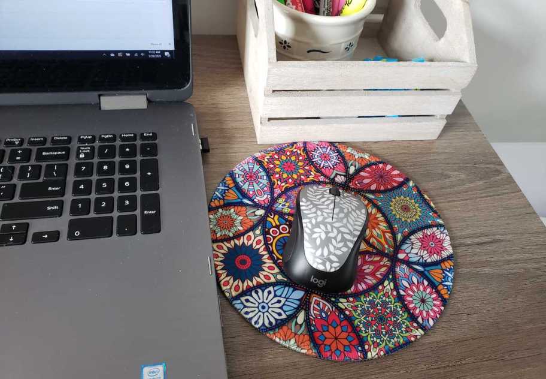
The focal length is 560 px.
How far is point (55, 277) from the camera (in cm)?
42.1
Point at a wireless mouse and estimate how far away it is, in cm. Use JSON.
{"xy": [325, 238], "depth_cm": 44.5}
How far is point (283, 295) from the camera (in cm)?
45.8
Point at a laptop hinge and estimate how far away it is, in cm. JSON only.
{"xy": [123, 102], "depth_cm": 52.4}
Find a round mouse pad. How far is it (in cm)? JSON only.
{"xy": [383, 257], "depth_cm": 49.6}
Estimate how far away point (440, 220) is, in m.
0.529
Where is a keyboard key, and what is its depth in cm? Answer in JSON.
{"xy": [42, 189], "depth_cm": 45.9}
